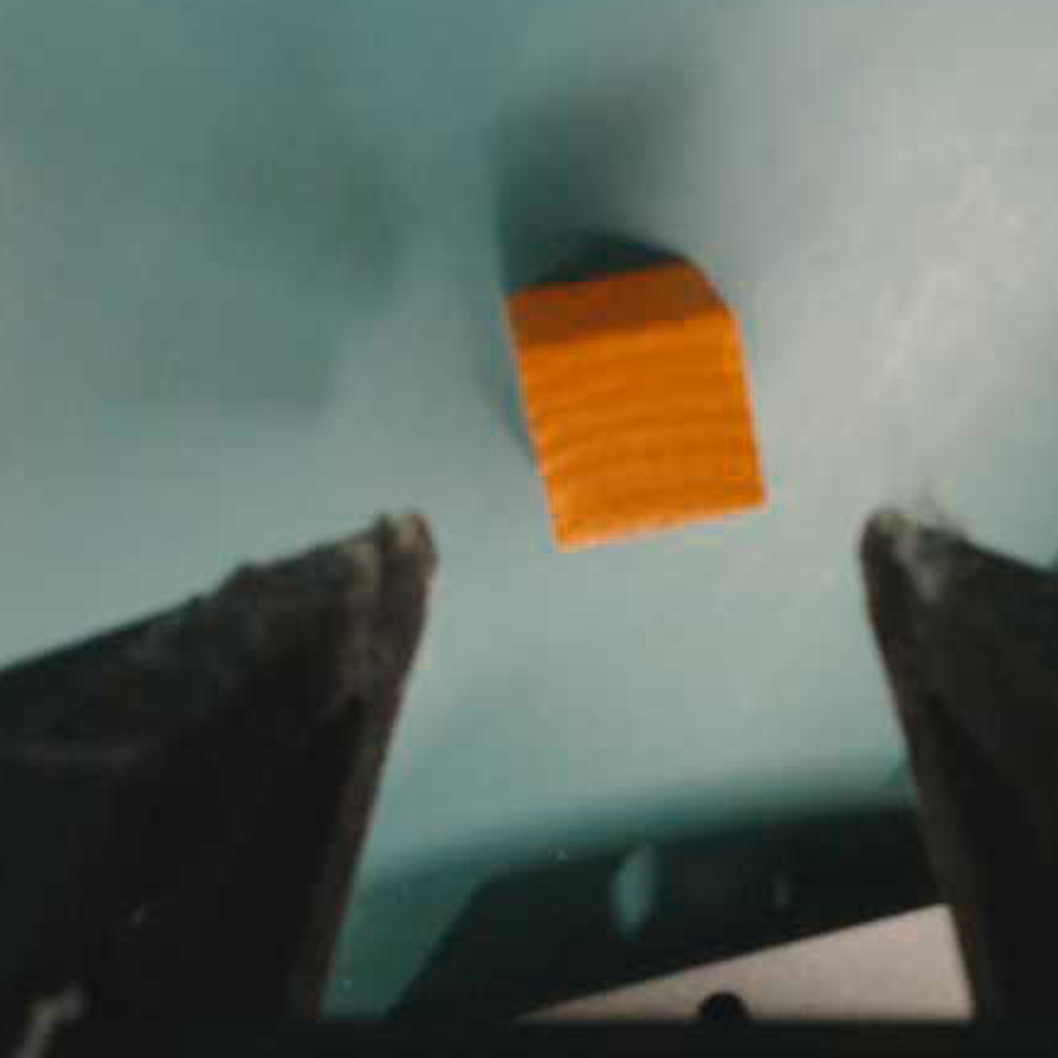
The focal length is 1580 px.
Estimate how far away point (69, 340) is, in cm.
19.2
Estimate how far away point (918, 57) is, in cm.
19.5
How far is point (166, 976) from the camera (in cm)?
11.5
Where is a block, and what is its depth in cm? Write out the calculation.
Pixel: (632, 379)
Edges: (529, 422), (746, 381)
Span in the image = sqrt((746 - 529)**2 + (422 - 381)**2) = 221 px
Real span ~ 2.5 cm
Depth = focal length * real span / span in the image = 1580 * 2.5 / 221 = 17.9 cm
